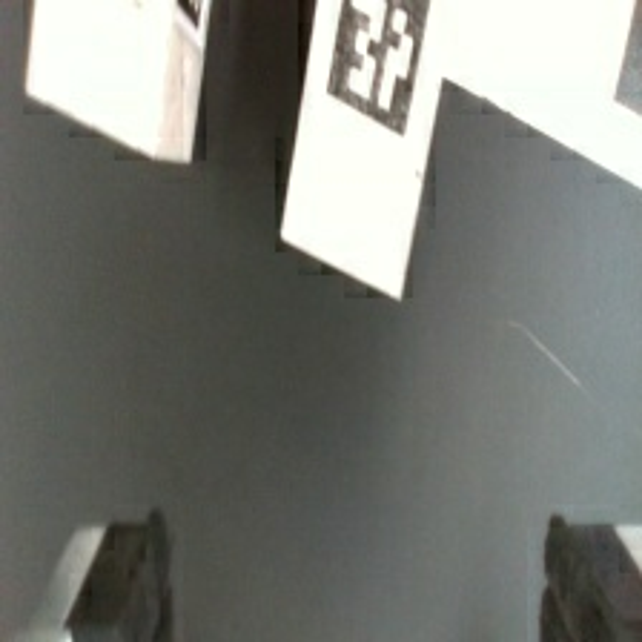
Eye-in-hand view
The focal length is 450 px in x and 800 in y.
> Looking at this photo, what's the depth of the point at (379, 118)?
0.105 meters.
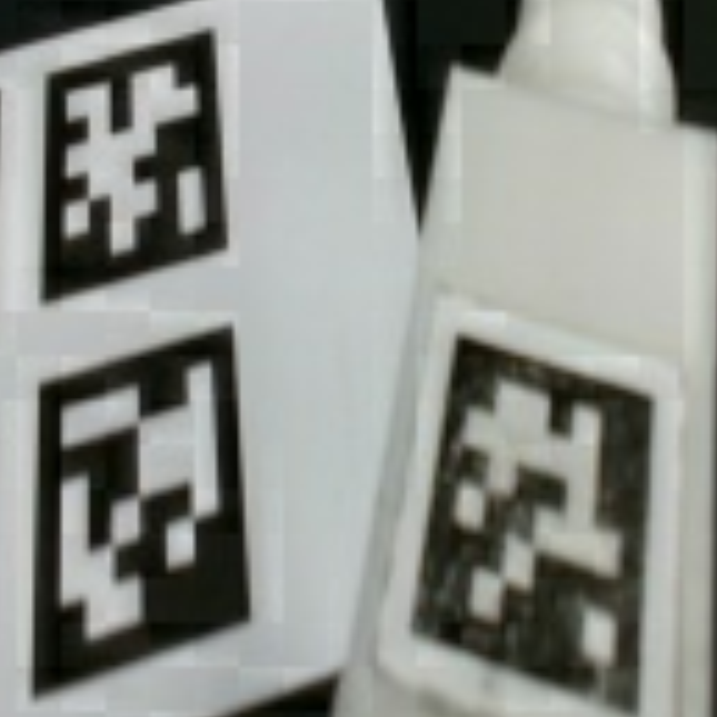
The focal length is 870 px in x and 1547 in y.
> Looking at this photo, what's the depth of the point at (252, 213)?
0.239 meters.
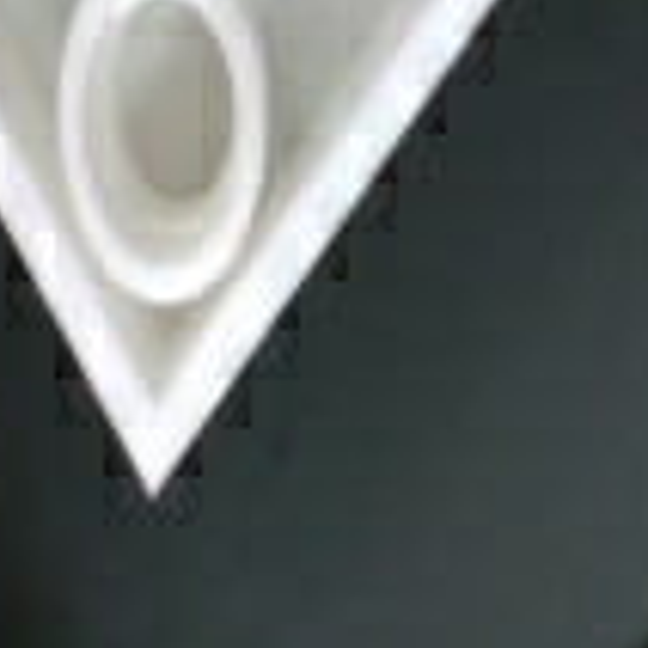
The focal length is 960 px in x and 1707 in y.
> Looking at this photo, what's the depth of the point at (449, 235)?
0.189 meters.
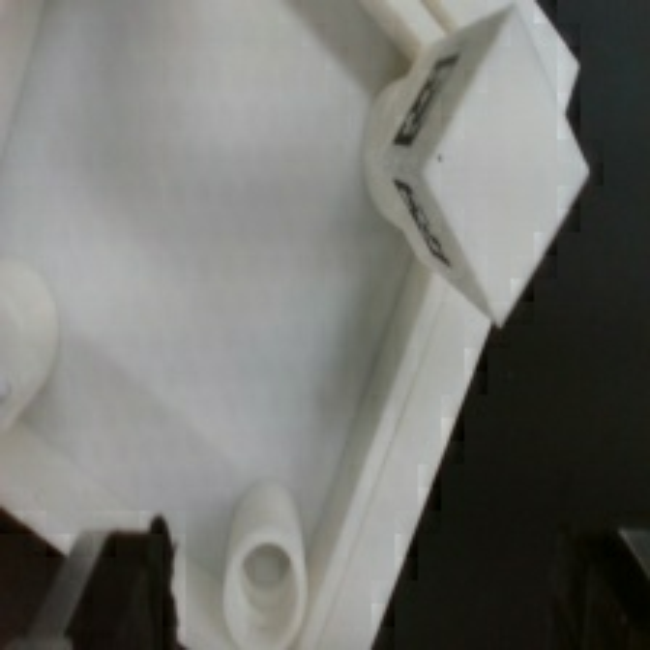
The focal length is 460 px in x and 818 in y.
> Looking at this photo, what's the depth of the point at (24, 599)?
0.200 meters.
